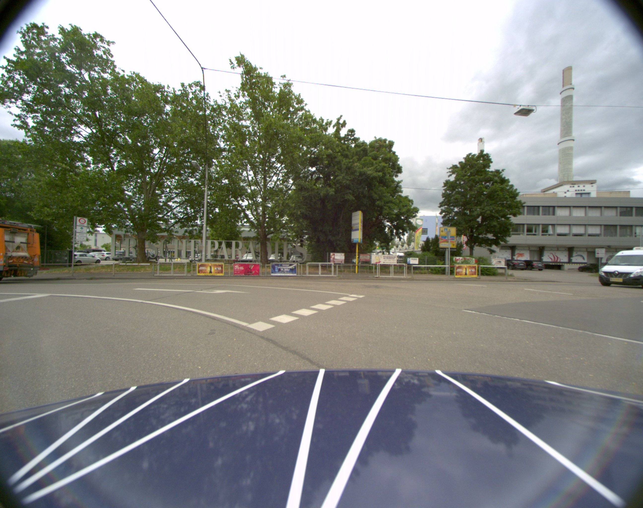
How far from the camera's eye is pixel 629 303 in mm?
8401

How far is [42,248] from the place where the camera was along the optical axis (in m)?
13.2

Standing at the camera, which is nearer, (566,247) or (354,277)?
(354,277)

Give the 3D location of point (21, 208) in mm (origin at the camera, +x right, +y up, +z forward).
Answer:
(-28845, 4589, 21639)

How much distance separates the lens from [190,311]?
6305 millimetres

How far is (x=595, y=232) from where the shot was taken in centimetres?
3863

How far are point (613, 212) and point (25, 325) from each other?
6604 centimetres

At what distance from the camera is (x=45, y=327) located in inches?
197

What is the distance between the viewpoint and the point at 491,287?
481 inches

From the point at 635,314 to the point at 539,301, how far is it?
208 cm

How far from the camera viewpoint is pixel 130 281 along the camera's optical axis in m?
15.1

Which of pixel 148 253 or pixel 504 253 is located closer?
pixel 148 253

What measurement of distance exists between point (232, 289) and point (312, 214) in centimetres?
1032

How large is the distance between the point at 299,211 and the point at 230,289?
8427 mm

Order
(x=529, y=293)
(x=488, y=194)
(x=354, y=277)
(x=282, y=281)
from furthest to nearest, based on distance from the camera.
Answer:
(x=488, y=194), (x=354, y=277), (x=282, y=281), (x=529, y=293)

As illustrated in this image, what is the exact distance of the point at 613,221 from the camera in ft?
125

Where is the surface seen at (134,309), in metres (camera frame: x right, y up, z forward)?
(-5.41, -1.53, 6.49)

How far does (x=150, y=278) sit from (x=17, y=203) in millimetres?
19689

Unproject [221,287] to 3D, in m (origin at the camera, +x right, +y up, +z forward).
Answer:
(-4.86, -1.48, 10.80)

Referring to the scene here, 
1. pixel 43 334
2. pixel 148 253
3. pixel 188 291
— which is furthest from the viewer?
pixel 148 253

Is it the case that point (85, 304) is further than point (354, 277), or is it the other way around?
point (354, 277)

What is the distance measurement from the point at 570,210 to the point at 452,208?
32.6 metres

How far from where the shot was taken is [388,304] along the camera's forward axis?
7.40 meters
